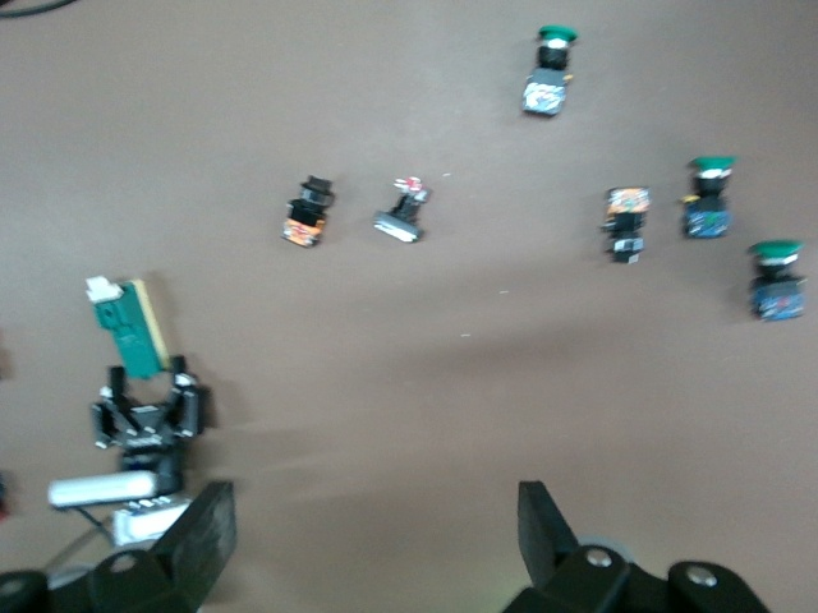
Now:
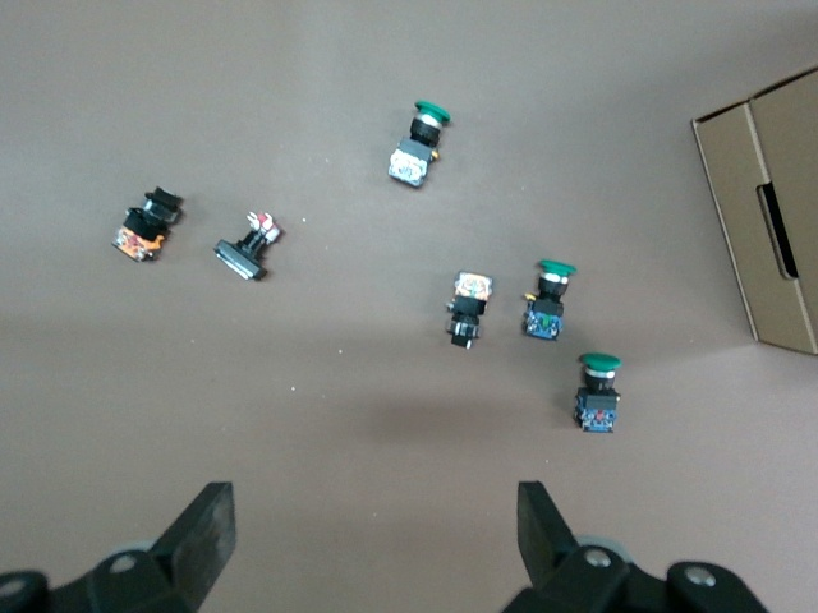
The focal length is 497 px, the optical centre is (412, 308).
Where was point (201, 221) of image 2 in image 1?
[353, 198]
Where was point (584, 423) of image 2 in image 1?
[766, 313]
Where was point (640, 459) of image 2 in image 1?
out of view
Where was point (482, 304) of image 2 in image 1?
[640, 217]
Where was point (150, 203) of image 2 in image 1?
[307, 192]
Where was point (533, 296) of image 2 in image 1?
[696, 197]
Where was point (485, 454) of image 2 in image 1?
[663, 362]
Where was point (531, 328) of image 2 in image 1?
[693, 230]
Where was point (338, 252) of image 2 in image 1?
[485, 197]
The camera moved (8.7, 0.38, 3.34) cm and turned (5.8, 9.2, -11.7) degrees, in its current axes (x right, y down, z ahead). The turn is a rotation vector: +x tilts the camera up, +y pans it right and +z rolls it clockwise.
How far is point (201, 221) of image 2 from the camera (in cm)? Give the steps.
Match in image 1: (353, 198)
Lens distortion: small
Without the rotation = (353, 198) rotated by (-5.8, -9.2, 11.7) degrees = (291, 229)
Parallax in x = 291 - 201 = 90 px
Pixels from centre = 291 - 412 = -121 px
Depth = (focal length × move right - pixels from centre × move ahead) / parallax = (497 × 8.7 - (-121) × 3.34) / 90 = (4323.9 - (-404.14)) / 90 = 4728.04 / 90 = 52.5 cm
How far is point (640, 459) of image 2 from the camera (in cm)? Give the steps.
Match in image 1: out of view, so can't triangulate
Depth ≈ 53.6 cm
